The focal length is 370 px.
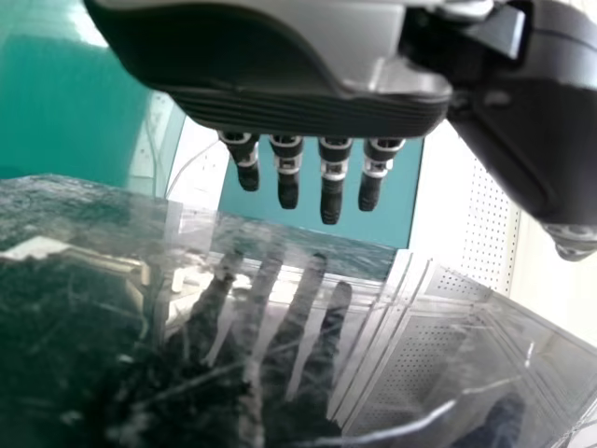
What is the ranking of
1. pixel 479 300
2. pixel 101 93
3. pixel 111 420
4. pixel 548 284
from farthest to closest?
pixel 548 284
pixel 101 93
pixel 479 300
pixel 111 420

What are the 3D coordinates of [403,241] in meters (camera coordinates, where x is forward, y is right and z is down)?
(0.640, 0.170, 0.047)

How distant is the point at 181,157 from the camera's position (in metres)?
0.44

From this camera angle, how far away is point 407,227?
2.120ft

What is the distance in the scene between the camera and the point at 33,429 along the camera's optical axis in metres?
0.03

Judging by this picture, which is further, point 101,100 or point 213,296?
point 101,100

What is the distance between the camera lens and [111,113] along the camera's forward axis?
0.783 feet

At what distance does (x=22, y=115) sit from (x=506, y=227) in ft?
2.64

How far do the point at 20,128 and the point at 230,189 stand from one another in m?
0.42

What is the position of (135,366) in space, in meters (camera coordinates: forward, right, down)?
(0.045, -0.023, 0.021)

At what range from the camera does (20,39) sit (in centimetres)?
12.1

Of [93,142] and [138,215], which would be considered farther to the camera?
[93,142]

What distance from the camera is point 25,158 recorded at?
148 mm

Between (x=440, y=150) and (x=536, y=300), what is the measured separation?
1.150 feet

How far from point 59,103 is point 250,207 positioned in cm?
40.3

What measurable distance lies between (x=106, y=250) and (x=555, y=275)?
2.371ft

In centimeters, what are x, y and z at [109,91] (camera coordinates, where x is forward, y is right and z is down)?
(22.8, -13.8, -8.7)

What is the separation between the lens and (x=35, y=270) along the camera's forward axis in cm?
6.3

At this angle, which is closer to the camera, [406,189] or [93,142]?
[93,142]

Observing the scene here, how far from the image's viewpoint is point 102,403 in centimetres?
3.6

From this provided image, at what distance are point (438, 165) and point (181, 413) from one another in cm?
73.7

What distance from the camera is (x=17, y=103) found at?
0.13 m

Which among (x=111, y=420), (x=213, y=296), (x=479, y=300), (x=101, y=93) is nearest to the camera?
(x=111, y=420)
